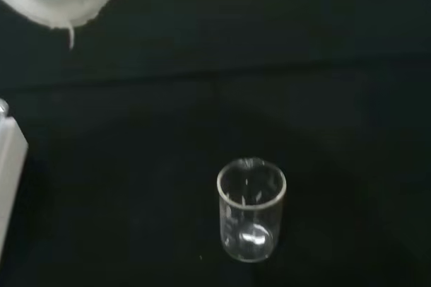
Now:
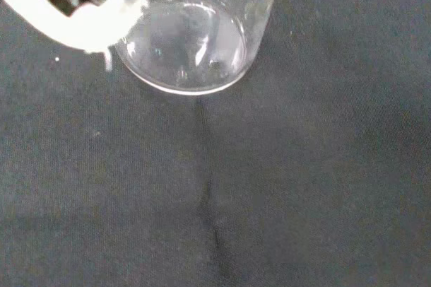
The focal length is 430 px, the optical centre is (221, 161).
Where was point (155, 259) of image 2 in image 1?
out of view
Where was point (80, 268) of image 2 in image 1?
out of view
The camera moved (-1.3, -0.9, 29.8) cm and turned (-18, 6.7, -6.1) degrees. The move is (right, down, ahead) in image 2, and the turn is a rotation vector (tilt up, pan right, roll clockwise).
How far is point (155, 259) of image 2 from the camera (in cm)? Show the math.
Same point in image 1: out of view, so can't triangulate
Depth ≈ 16.6 cm
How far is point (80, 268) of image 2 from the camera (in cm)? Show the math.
Same point in image 1: out of view, so can't triangulate
Depth ≈ 16.1 cm
